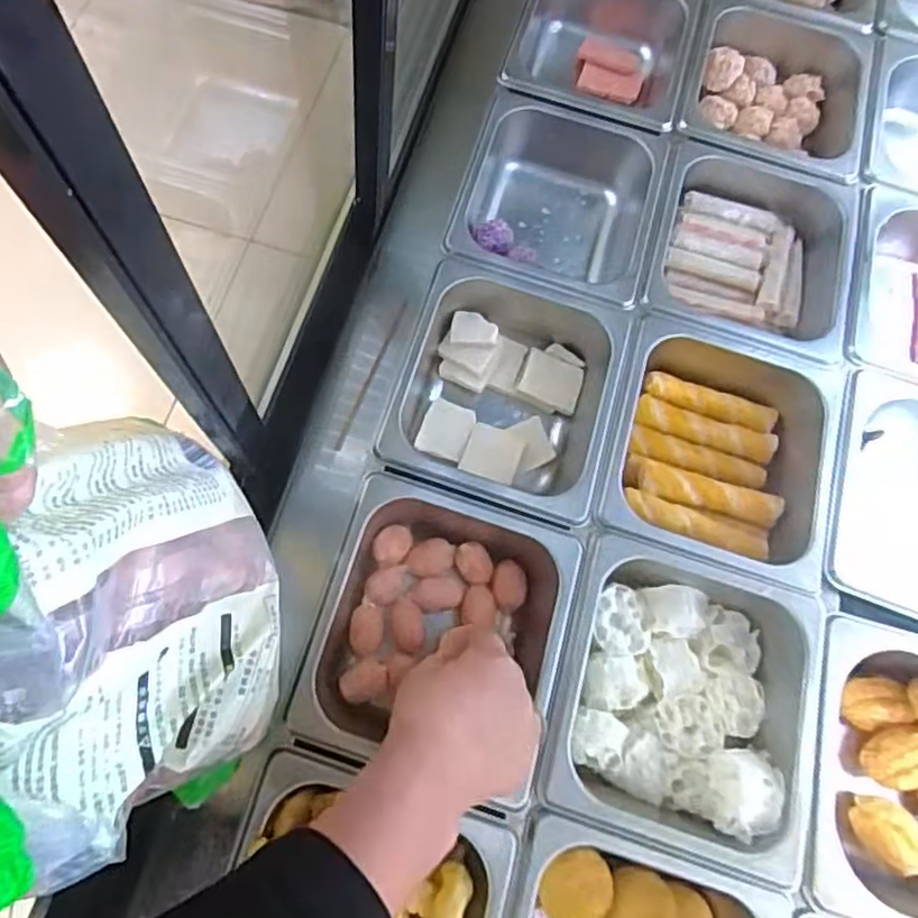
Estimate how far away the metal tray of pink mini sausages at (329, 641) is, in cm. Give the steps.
Endpoints: (439, 489), (350, 758)
Real span ≈ 19.5 cm
Span in pixels = sqrt((439 - 350)^2 + (758 - 489)^2) = 283 px
Focal length ≈ 720 px
Depth = focal length * real span / span in pixels = 720 * 19.5 / 283 = 49.6 cm
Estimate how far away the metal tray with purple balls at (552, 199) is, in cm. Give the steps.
Endpoints: (469, 174), (648, 229)
Real span ≈ 16.3 cm
Span in pixels = sqrt((648 - 469)^2 + (229 - 174)^2) = 187 px
Depth = focal length * real span / span in pixels = 720 * 16.3 / 187 = 62.8 cm
